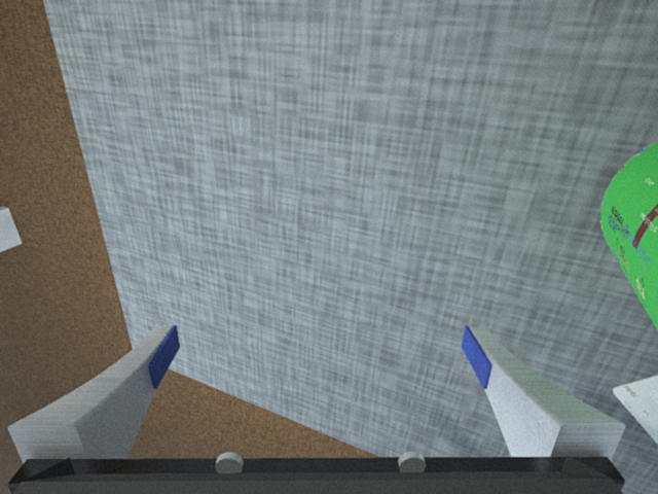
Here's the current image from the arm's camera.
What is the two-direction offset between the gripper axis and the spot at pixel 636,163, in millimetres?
right 137 and up 45
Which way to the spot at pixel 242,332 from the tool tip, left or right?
left
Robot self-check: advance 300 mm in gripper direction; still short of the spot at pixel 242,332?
No
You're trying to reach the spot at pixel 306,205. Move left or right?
left
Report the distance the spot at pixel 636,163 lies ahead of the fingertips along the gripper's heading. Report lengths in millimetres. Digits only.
60
